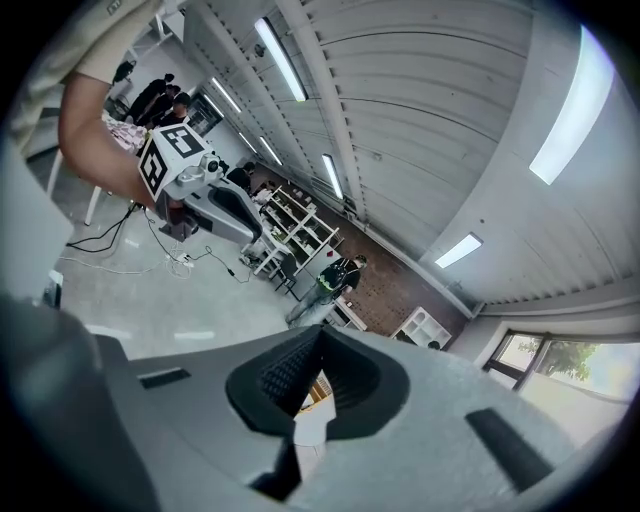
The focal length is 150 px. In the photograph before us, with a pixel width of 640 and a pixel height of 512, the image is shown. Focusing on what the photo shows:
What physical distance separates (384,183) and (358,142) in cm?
81.8

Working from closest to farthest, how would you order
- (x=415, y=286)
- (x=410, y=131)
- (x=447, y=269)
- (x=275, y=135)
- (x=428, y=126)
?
1. (x=428, y=126)
2. (x=410, y=131)
3. (x=447, y=269)
4. (x=415, y=286)
5. (x=275, y=135)

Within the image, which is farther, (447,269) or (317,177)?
(317,177)

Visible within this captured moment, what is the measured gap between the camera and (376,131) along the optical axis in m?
1.580

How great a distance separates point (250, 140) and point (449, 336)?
8.647 meters

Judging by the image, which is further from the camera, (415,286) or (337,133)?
(415,286)

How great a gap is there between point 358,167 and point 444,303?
351.7 cm

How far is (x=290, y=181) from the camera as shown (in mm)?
5017

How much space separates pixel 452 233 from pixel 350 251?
2.515 meters

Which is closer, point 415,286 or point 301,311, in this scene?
point 301,311

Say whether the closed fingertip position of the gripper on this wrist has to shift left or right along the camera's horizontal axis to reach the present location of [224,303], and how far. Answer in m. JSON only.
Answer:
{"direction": "left", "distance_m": 1.199}

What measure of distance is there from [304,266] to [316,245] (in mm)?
702

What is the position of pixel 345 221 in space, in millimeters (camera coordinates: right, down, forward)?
(694, -907, 4426)

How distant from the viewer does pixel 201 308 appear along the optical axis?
50.33 inches

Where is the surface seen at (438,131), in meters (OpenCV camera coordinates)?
(1.113, -1.154, 0.995)

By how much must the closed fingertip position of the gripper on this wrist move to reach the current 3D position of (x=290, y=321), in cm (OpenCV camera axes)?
(-53.8, 114.7, 232.9)

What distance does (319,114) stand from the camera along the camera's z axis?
199.6cm

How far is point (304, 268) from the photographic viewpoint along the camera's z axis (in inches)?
147.72

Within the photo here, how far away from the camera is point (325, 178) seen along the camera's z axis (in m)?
4.107

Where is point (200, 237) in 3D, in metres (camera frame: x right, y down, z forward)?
(-2.132, -0.251, 2.225)

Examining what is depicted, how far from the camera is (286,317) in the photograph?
2.520 m

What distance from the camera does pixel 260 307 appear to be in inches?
85.84

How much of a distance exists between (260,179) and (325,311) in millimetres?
5568

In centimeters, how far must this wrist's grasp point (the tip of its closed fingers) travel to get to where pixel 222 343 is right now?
164.5

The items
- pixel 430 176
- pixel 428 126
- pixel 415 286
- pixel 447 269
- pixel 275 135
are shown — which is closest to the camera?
pixel 428 126

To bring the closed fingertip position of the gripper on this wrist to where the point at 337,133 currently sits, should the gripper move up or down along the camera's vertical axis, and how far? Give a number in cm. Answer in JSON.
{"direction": "up", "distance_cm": 190.1}

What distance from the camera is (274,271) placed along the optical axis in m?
3.364
